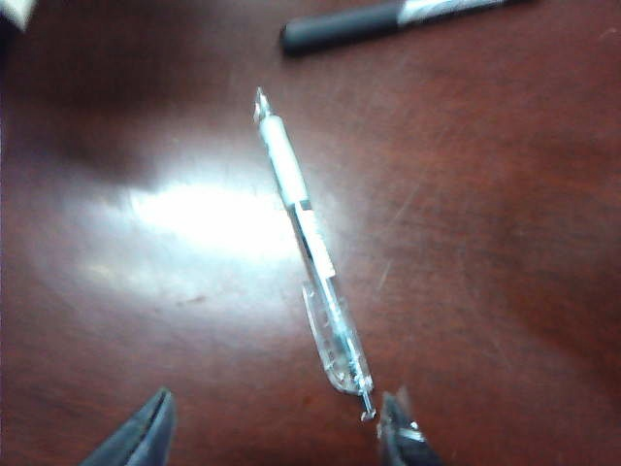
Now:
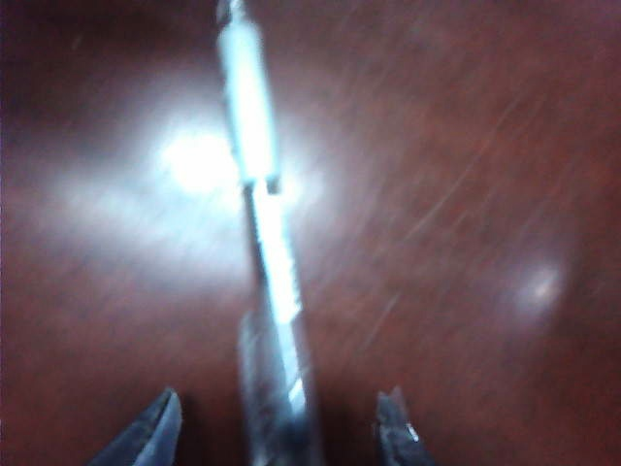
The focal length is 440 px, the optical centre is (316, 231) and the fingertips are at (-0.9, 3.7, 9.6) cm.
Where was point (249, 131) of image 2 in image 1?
[287, 176]
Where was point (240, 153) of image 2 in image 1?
[283, 190]
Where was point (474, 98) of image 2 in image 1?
[418, 133]
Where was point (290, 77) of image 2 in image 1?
[303, 140]
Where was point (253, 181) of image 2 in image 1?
[294, 204]
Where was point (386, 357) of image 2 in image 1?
[392, 295]
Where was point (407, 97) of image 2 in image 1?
[377, 140]
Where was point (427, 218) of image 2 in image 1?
[402, 209]
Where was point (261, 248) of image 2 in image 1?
[305, 241]
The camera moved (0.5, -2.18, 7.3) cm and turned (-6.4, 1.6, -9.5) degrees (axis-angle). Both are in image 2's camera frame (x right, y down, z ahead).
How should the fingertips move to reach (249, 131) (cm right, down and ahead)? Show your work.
Match in image 1: (287, 176)
Lens distortion: small
Corrected for the turn = (287, 176) rotated by (6.4, -1.6, 9.5) degrees = (288, 120)
Parallax in x = 288 − 249 = 39 px
Pixels from centre = 288 − 316 = -28 px
Depth = (focal length × move right − pixels from centre × move ahead) / parallax = (440 × 0.5 − (-28) × 7.3) / 39 = (220 − (-204.4)) / 39 = 424.4 / 39 = 10.9 cm
Right of the camera = (x − centre x) × depth / focal length = (249 − 316) × 10.9 / 440 = -1.7 cm
Down from the camera = (y − centre y) × depth / focal length = (131 − 231) × 10.9 / 440 = -2.5 cm
From the fingertips = (right, down, depth) − fingertips = (-1.7, -2.5, 10.9) − (-0.9, 3.7, 9.6) = (-0.8, -6.2, 1.3) cm
Between the fingers? no
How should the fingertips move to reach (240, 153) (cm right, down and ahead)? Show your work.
Match in image 1: (283, 190)
Lens distortion: small
Corrected for the turn = (283, 190) rotated by (6.4, -1.6, 9.5) degrees = (281, 134)
Parallax in x = 281 − 240 = 41 px
Pixels from centre = 281 − 316 = -35 px
Depth = (focal length × move right − pixels from centre × move ahead) / parallax = (440 × 0.5 − (-35) × 7.3) / 41 = (220 − (-255.5)) / 41 = 475.5 / 41 = 11.6 cm
Right of the camera = (x − centre x) × depth / focal length = (240 − 316) × 11.6 / 440 = -2.0 cm
Down from the camera = (y − centre y) × depth / focal length = (153 − 231) × 11.6 / 440 = -2.1 cm
From the fingertips = (right, down, depth) − fingertips = (-2.0, -2.1, 11.6) − (-0.9, 3.7, 9.6) = (-1.1, -5.8, 2.0) cm
Between the fingers? no
